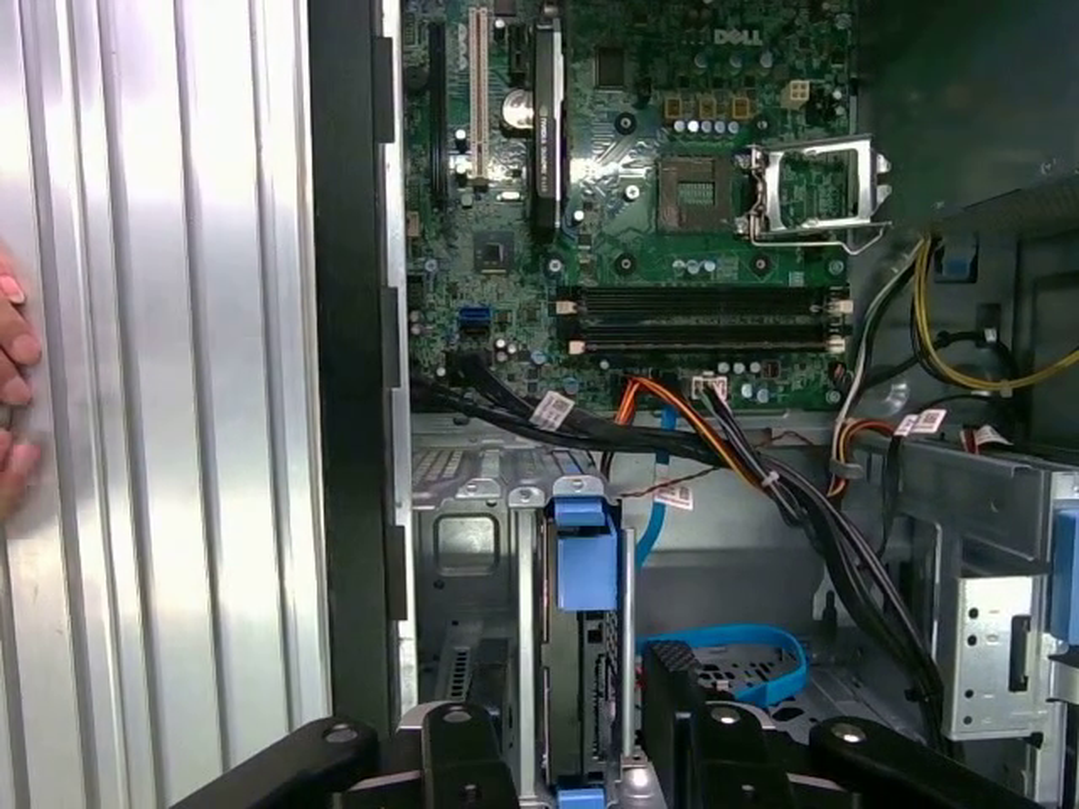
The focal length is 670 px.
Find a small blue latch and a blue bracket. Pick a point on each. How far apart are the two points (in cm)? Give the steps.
Small blue latch: pixel (1066, 523), depth ~ 23.1 cm
Blue bracket: pixel (585, 573), depth ~ 23.3 cm
Gap across the image ~ 16.9 cm
Depth gap = 23.3 - 23.1 = 0.2 cm
Distance = sqrt(gap across the image**2 + depth gap**2) = sqrt(16.9**2 + 0.2**2) = 16.9 cm
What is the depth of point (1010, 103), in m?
0.261
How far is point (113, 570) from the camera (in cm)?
38.2
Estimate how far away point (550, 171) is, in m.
0.292
